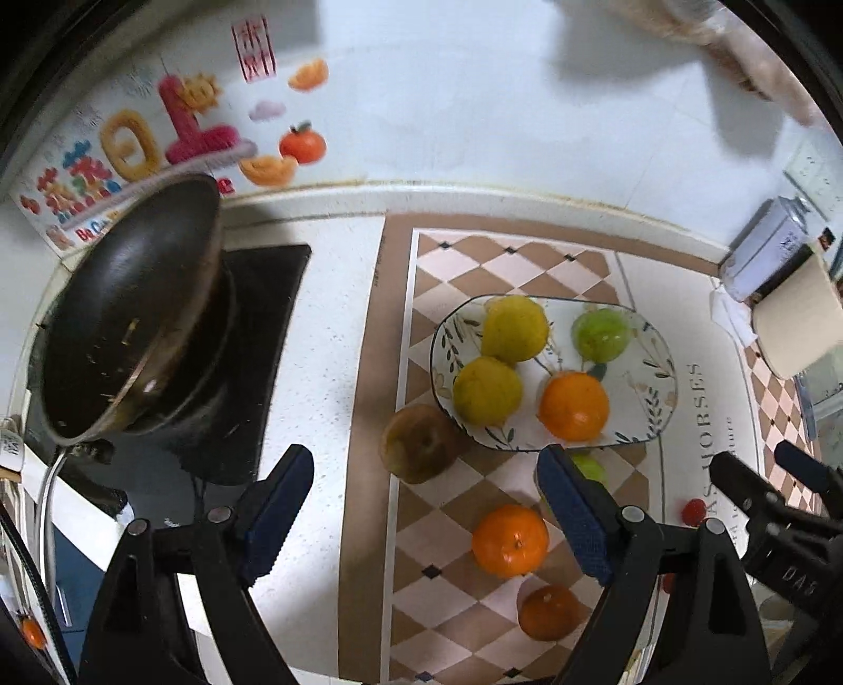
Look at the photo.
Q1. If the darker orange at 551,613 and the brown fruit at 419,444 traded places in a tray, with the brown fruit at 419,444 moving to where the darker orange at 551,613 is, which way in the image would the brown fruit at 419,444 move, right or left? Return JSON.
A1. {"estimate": "right"}

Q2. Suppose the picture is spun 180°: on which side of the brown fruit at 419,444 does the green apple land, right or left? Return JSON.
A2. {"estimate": "left"}

